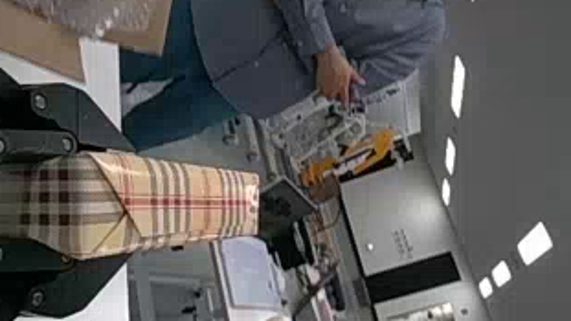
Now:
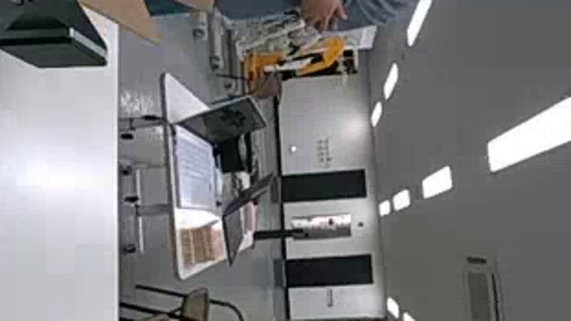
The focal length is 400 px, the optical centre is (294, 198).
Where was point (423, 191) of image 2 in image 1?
[522, 258]
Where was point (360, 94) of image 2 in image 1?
[423, 177]
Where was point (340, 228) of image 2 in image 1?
[442, 320]
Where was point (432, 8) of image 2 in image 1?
[467, 76]
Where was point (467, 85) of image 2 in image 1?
[529, 133]
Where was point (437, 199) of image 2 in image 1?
[539, 262]
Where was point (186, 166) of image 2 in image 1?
[235, 262]
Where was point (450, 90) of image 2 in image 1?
[514, 145]
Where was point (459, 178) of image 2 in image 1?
[560, 229]
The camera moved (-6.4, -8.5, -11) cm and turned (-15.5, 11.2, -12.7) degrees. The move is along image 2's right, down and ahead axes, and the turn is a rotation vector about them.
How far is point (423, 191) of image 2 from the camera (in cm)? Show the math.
Same point in image 1: (522, 258)
Lens distortion: small
Corrected for the turn = (522, 258) rotated by (15.5, -11.2, 12.7) degrees = (420, 185)
Parallax in y = 185 - 191 = -6 px, too small to triangulate
Depth ≈ 601.5 cm
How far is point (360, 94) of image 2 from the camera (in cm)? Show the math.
Same point in image 1: (423, 177)
Lens distortion: small
Corrected for the turn = (423, 177) rotated by (15.5, -11.2, 12.7) degrees = (358, 89)
Parallax in y = 89 - 94 = -5 px, too small to triangulate
Depth ≈ 912.3 cm
